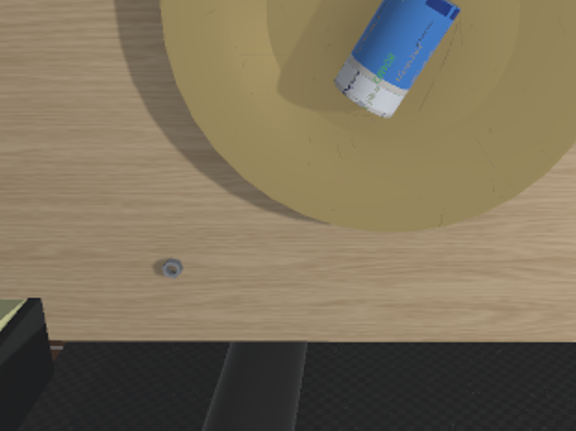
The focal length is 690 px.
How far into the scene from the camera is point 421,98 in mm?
344

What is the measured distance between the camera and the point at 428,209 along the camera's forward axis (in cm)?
35.4

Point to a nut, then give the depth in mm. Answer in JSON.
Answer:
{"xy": [173, 272], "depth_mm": 405}

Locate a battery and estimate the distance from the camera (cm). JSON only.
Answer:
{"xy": [395, 45], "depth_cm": 30.2}

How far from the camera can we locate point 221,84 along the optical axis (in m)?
0.343

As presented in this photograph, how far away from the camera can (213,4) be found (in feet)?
1.080

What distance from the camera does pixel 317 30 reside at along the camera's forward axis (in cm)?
33.6

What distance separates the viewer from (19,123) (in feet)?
1.248
